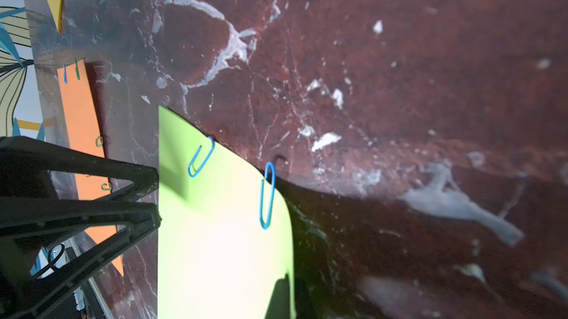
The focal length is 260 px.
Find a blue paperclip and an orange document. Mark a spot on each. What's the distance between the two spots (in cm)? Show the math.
Blue paperclip: at (269, 164), depth ≈ 10.6 cm
Orange document: at (82, 124), depth ≈ 28.8 cm
Difference across the image ≈ 22.2 cm
Depth difference = 28.8 - 10.6 = 18.2 cm
Distance = √(difference across the image² + depth difference²) = √(22.2² + 18.2²) = 28.7 cm
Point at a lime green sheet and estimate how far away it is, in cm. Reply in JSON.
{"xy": [223, 260], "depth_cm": 13.8}
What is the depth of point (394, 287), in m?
0.080
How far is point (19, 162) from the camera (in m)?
0.142
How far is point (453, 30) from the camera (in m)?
0.061
